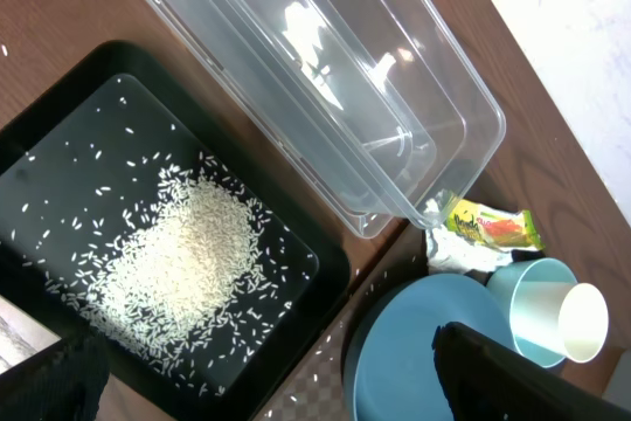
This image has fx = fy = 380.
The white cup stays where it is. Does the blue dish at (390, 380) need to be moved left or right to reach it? Right.
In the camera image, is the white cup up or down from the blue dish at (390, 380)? Up.
